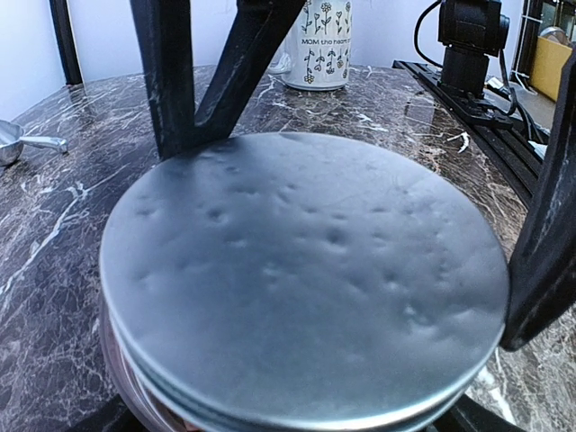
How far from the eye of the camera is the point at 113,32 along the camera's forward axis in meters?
0.522

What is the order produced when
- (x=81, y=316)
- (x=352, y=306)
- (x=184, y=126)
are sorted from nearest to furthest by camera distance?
(x=352, y=306) < (x=184, y=126) < (x=81, y=316)

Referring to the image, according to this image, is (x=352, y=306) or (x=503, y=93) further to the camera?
(x=503, y=93)

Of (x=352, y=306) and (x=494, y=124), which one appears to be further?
(x=494, y=124)

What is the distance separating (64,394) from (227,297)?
11.3cm

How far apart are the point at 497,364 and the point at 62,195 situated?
29.3 centimetres

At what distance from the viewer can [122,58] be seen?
1.845ft

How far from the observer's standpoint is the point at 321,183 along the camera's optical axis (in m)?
0.069

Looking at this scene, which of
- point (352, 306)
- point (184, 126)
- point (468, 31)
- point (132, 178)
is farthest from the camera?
point (468, 31)

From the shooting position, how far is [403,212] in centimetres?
6.1

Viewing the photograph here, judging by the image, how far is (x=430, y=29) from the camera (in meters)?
0.484

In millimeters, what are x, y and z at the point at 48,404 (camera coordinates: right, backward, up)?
(-97, -87, -78)

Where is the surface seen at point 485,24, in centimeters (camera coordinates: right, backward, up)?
(23.5, -25.2, 22.1)

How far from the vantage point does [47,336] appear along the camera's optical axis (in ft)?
0.367

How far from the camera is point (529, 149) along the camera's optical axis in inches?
9.81

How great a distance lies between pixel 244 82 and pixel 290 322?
2.87 inches

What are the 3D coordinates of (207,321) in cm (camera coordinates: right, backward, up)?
(-1.0, -4.1, -1.5)

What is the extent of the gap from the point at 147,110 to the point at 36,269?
0.803 feet

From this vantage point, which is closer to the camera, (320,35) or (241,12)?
(241,12)

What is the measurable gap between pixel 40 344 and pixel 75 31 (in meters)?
0.735

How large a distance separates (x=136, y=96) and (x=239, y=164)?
0.395 meters

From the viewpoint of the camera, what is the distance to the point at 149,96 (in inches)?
2.67

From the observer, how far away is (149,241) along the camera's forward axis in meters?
0.052
